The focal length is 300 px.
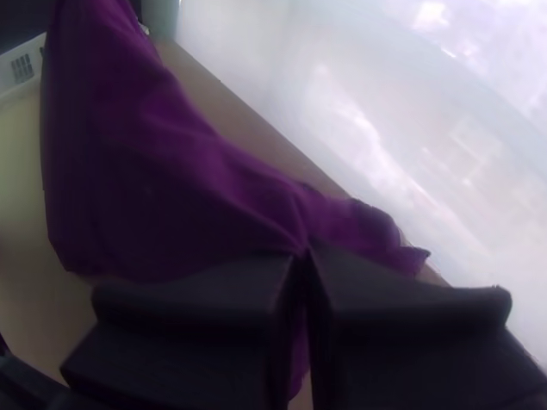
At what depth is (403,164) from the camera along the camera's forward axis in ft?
2.093

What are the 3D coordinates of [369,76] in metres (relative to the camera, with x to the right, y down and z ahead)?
(0.208, -0.279, 0.577)

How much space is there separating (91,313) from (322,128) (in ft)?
2.262

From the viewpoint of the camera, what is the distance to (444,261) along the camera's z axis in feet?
2.201

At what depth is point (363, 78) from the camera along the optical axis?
0.595 meters

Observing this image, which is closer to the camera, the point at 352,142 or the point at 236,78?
the point at 352,142

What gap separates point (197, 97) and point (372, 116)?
393mm

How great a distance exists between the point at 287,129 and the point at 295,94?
0.131m

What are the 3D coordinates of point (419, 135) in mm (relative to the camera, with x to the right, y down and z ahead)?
(311, -144, 567)

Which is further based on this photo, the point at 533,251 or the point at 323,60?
the point at 323,60

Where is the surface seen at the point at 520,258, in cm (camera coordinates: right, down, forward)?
(54.1, 14.3, 48.3)

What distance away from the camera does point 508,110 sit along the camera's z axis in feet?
1.243

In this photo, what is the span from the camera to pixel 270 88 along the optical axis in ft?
2.764

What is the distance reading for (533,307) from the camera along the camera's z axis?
0.483m

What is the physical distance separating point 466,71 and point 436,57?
6.5 cm

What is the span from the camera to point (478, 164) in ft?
1.601

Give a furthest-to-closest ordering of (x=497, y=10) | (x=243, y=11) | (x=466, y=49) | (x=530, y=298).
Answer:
(x=243, y=11), (x=530, y=298), (x=466, y=49), (x=497, y=10)

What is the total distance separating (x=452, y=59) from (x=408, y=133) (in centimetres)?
20.3

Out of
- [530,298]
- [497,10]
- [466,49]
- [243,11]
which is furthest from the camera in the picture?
[243,11]

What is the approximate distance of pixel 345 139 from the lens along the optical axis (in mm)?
733

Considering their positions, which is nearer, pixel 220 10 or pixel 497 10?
pixel 497 10

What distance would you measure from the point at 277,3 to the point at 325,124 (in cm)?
35.6

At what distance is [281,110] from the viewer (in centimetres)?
86.0
